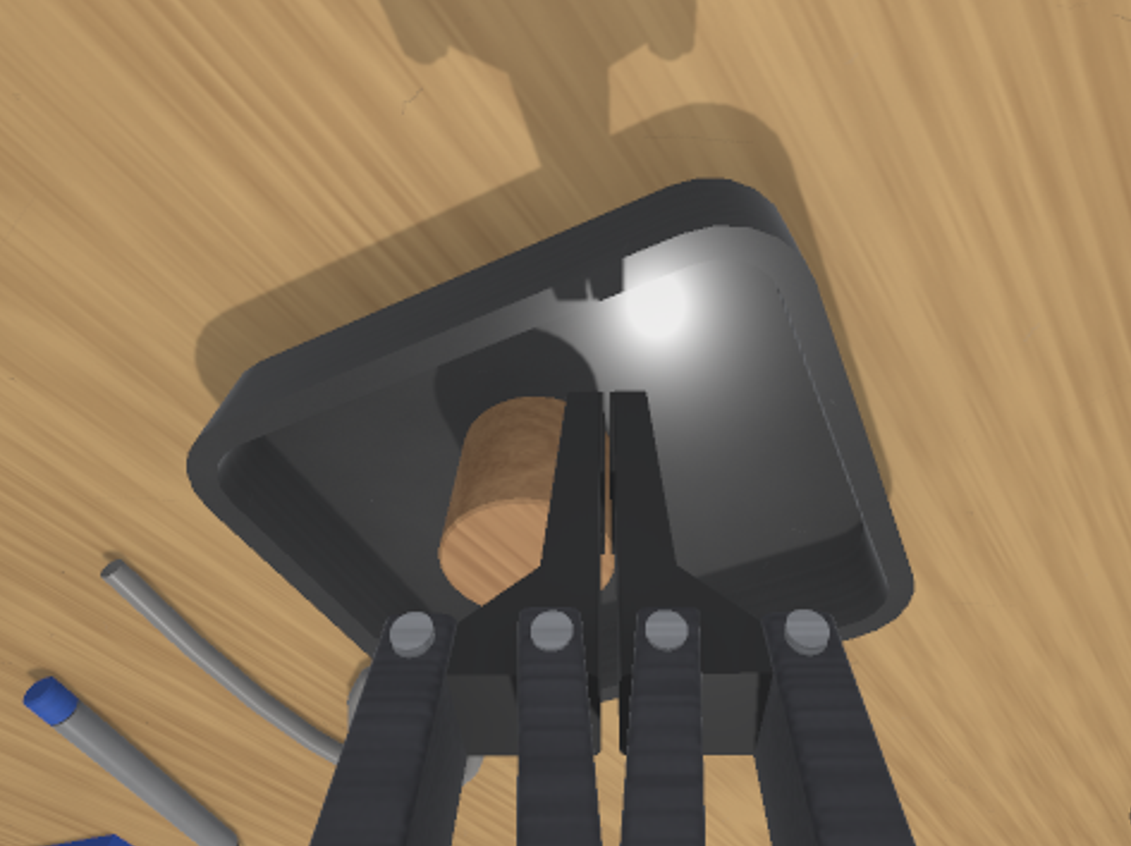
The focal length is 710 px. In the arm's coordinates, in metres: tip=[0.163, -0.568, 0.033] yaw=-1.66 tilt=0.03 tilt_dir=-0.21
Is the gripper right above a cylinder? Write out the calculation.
Cylinder: pixel (508, 498)
Going straight down, the gripper lands at: (605, 286)
Offset right in the picture ≈ -0.021 m
Offset up in the picture ≈ -0.031 m
Picture right, in the arm's axes = (cos(yaw), sin(yaw)) = (cos(-1.66), sin(-1.66)) = (-0.089, -0.996)
Picture up, in the arm's axes = (-sin(yaw), cos(yaw)) = (0.996, -0.089)
Move = offset right × picture right + offset up × picture up = -0.021 × (-0.089, -0.996) + (-0.031) × (0.996, -0.089) = (-0.029, 0.024) m
Goal = tip + move = (0.163, -0.568) + (-0.029, 0.024) = (0.134, -0.544) m
Distance to move = √((-0.029)² + 0.024²) = 0.038 m
Lined up (within 0.02 m)? 0.038 ≥ 0.02, so no
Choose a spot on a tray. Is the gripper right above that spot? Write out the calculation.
Tray: pixel (663, 338)
Going straight down, the gripper lands at: (605, 286)
Offset right in the picture ≈ 0.013 m
Offset up in the picture ≈ -0.015 m
Picture right, in the arm's axes = (cos(yaw), sin(yaw)) = (cos(-1.66), sin(-1.66)) = (-0.089, -0.996)
Picture up, in the arm's axes = (-sin(yaw), cos(yaw)) = (0.996, -0.089)
Move = offset right × picture right + offset up × picture up = 0.013 × (-0.089, -0.996) + (-0.015) × (0.996, -0.089) = (-0.016, -0.012) m
Goal = tip + move = (0.163, -0.568) + (-0.016, -0.012) = (0.147, -0.580) m
Distance to move = √((-0.016)² + (-0.012)²) = 0.02000 m
Lined up (within 0.02 m)? 0.02000 ≥ 0.02, so no
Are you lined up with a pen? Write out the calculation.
Pen: pixel (130, 768)
Going straight down, the gripper lands at: (605, 286)
Offset right in the picture ≈ -0.183 m
Offset up in the picture ≈ -0.206 m
Picture right, in the arm's axes = (cos(yaw), sin(yaw)) = (cos(-1.66), sin(-1.66)) = (-0.089, -0.996)
Picture up, in the arm's axes = (-sin(yaw), cos(yaw)) = (0.996, -0.089)
Move = offset right × picture right + offset up × picture up = -0.183 × (-0.089, -0.996) + (-0.206) × (0.996, -0.089) = (-0.189, 0.201) m
Goal = tip + move = (0.163, -0.568) + (-0.189, 0.201) = (-0.026, -0.367) m
Distance to move = √((-0.189)² + 0.201²) = 0.276 m
Lined up (within 0.02 m)? 0.276 ≥ 0.02, so no
